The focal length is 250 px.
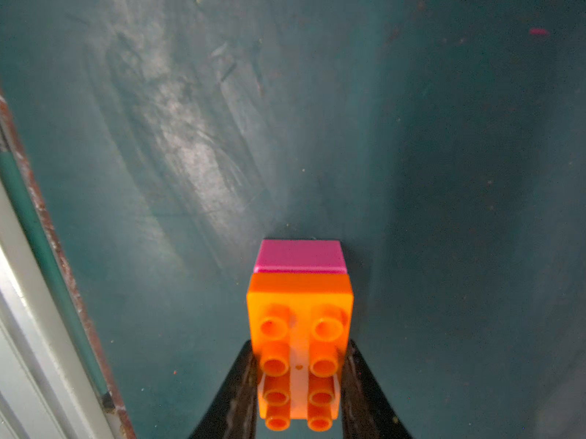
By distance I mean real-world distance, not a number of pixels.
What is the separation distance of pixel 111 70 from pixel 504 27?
123 mm

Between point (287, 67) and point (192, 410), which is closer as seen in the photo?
point (287, 67)

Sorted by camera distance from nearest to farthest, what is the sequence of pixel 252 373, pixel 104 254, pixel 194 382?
pixel 252 373 → pixel 104 254 → pixel 194 382

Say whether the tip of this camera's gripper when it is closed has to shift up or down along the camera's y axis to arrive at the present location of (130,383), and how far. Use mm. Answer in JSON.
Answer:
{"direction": "down", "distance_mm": 32}

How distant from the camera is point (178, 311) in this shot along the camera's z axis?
0.370 feet

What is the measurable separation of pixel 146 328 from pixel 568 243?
0.613 ft

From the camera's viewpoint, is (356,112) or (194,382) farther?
(194,382)

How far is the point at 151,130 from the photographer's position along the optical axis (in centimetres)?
8.5

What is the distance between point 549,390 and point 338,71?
18.8 cm

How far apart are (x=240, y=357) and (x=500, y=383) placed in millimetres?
143

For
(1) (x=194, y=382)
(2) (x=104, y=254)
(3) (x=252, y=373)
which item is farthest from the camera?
(1) (x=194, y=382)

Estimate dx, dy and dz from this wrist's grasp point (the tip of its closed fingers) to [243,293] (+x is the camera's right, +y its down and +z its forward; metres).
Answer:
(-0.025, -0.020, 0.014)

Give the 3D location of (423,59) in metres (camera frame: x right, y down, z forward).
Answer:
(0.041, -0.047, 0.078)

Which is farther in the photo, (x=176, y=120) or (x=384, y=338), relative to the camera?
(x=384, y=338)

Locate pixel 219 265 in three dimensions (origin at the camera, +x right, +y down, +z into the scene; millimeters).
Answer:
(-31, 18, 104)

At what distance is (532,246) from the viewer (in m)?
0.103

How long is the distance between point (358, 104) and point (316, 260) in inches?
2.02

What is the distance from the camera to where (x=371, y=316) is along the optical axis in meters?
0.115

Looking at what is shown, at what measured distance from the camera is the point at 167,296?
0.360 ft

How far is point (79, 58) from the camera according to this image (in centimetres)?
7.6

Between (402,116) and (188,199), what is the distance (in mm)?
82

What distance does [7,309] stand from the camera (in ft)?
0.368

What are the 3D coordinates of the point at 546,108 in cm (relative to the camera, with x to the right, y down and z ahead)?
(8.4, -3.5, 8.4)

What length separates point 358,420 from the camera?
65mm

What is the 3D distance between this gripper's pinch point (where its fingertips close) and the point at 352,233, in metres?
0.050

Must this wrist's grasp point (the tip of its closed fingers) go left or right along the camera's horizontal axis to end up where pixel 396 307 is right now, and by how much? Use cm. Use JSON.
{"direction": "right", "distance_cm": 4.4}

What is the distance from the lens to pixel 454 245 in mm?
102
